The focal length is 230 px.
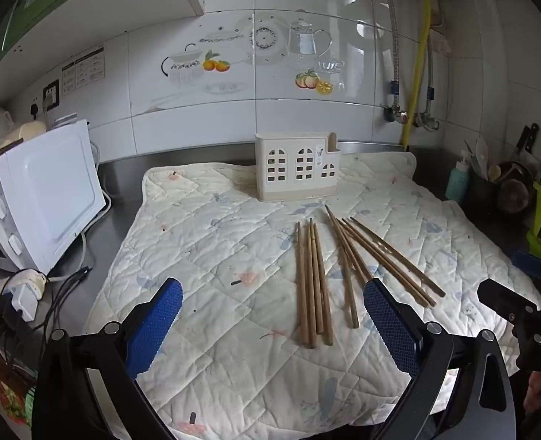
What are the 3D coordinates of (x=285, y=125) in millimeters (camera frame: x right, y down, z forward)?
(37, -241, 537)

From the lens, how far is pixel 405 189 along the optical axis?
55.5 cm

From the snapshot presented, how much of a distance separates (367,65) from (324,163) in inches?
12.90

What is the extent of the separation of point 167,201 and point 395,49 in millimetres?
726

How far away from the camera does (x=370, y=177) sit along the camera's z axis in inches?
23.32

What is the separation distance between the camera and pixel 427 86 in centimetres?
46.6

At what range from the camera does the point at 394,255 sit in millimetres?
325

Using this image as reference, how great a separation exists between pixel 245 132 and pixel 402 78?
499 mm

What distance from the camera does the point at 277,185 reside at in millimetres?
483

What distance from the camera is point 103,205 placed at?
475mm

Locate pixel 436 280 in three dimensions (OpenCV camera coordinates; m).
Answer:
(0.252, 0.093, 0.266)

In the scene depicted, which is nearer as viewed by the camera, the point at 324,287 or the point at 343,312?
the point at 343,312

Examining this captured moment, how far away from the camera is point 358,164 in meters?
0.57

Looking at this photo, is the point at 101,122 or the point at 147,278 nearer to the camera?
the point at 147,278

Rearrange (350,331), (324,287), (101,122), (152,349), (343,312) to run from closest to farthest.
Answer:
(152,349)
(350,331)
(343,312)
(324,287)
(101,122)

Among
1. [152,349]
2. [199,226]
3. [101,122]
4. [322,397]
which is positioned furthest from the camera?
[101,122]

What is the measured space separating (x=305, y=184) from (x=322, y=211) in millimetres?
79

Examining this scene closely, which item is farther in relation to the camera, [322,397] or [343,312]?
[343,312]

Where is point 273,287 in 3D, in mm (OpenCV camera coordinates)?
(4, 88, 284)

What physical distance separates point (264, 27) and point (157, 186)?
0.48 meters

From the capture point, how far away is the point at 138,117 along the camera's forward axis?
464 millimetres

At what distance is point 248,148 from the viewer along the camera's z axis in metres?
0.54

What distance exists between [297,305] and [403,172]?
0.57 meters
